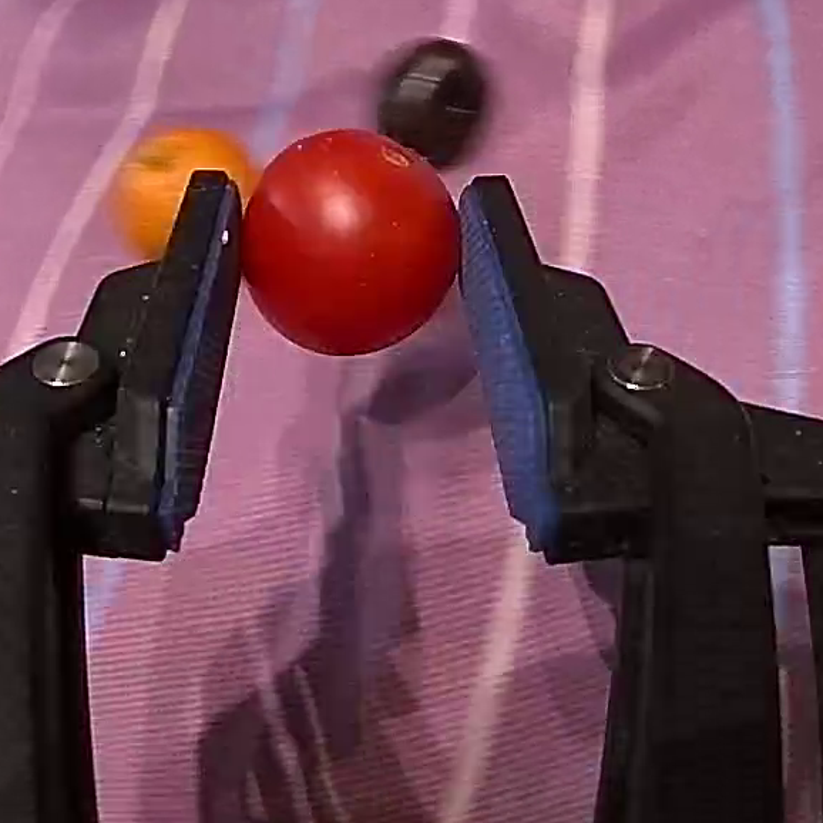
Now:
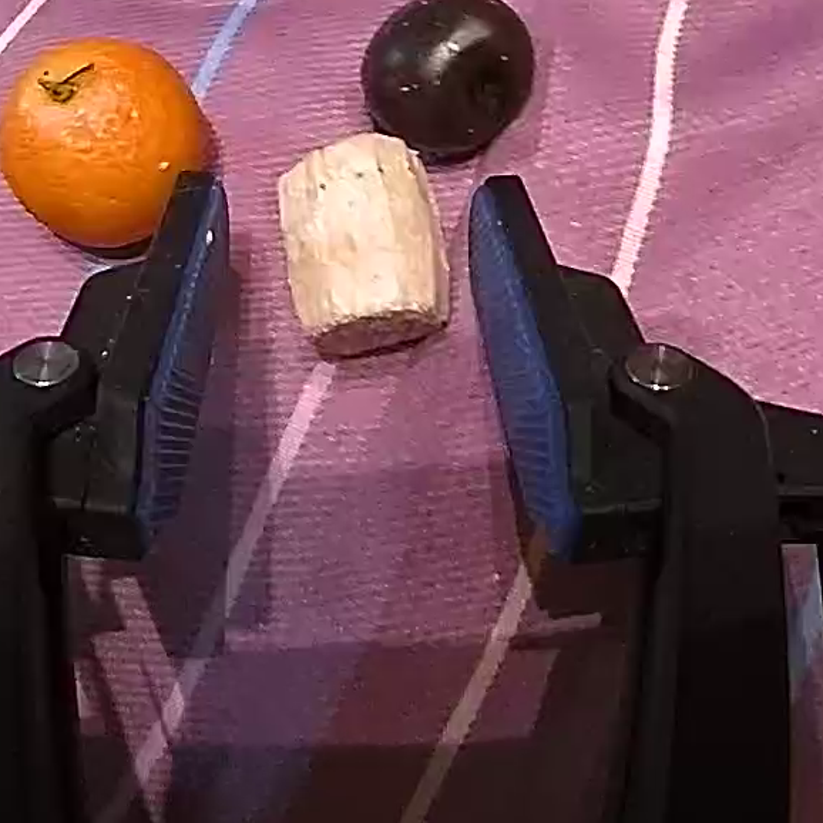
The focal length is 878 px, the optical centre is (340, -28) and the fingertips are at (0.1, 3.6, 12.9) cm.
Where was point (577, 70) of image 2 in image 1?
[524, 80]
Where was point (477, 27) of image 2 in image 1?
[447, 64]
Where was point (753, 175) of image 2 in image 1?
[668, 119]
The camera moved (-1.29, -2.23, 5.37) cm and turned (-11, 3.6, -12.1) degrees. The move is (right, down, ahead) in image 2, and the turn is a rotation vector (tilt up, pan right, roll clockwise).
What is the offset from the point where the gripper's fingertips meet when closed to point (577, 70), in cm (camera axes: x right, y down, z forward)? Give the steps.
Match in image 1: (524, 80)
Lens distortion: small
Without the rotation = (524, 80) rotated by (11, -3.6, 12.1) degrees = (457, -59)
Disparity in y = -59 - 70 = -129 px
Pixels from centre = -59 - (-28) = -31 px
Depth = (focal length * move down - pixels from centre * move ahead) / disparity = (878 * (-2.23) - (-31) * 5.37) / (-129) = (-1957.94 - (-166.47)) / (-129) = -1791.47 / (-129) = 13.9 cm
Right of the camera: about 3.9 cm
Down from the camera: about 1.6 cm
From the fingertips = (right, down, depth) - fingertips = (3.9, 1.6, 13.9) - (0.1, 3.6, 12.9) = (3.8, -2.0, 1.0) cm
Between the fingers? maybe
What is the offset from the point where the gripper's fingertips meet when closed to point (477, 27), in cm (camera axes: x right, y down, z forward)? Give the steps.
Match in image 1: (447, 64)
Lens distortion: small
Without the rotation = (447, 64) rotated by (11, -3.6, 12.1) degrees = (388, -89)
Disparity in y = -89 - 27 = -116 px
Pixels from centre = -89 - (-28) = -61 px
Depth = (focal length * move down - pixels from centre * move ahead) / disparity = (878 * (-2.23) - (-61) * 5.37) / (-116) = (-1957.94 - (-327.57)) / (-116) = -1630.37 / (-116) = 14.1 cm
Right of the camera = (x - centre x) * depth / focal length = (477 - 340) * 14.1 / 878 = 2.2 cm
Down from the camera = (y - centre y) * depth / focal length = (27 - (-28)) * 14.1 / 878 = 0.9 cm
From the fingertips = (right, down, depth) - fingertips = (2.2, 0.9, 14.1) - (0.1, 3.6, 12.9) = (2.1, -2.7, 1.2) cm
Between the fingers? no
